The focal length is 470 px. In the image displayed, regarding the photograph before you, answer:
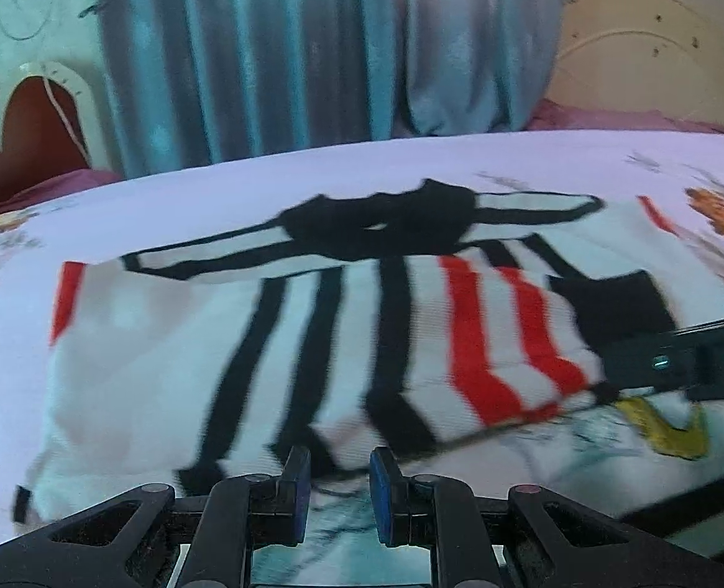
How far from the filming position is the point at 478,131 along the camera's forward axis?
143.5cm

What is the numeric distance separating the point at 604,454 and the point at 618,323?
0.087m

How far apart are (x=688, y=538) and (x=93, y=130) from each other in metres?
1.657

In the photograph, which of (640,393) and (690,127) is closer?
(640,393)

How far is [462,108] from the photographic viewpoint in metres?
1.401

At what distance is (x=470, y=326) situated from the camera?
22.6cm

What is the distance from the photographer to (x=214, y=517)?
7.7cm

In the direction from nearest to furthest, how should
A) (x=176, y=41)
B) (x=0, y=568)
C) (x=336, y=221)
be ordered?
(x=0, y=568) → (x=336, y=221) → (x=176, y=41)

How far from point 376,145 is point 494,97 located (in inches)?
44.33

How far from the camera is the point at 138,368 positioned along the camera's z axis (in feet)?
0.725

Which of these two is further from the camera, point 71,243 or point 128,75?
point 128,75

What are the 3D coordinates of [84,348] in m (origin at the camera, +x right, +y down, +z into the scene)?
(-0.160, 0.028, 0.233)

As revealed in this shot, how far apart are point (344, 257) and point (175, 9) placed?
1.310 meters

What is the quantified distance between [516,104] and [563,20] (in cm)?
43.1

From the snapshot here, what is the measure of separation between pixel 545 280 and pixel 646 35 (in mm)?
1908

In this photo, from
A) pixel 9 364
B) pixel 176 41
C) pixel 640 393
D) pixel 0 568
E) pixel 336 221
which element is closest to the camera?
pixel 0 568

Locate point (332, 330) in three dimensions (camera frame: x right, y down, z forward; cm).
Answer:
(-1.5, 1.8, 22.8)

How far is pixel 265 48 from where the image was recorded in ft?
4.110

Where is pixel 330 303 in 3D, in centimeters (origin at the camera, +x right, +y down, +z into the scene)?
(-1.7, 0.5, 24.7)

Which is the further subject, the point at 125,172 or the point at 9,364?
the point at 125,172

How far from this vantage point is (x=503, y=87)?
1395mm

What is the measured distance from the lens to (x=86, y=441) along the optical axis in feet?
0.593

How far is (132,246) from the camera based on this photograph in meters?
0.343
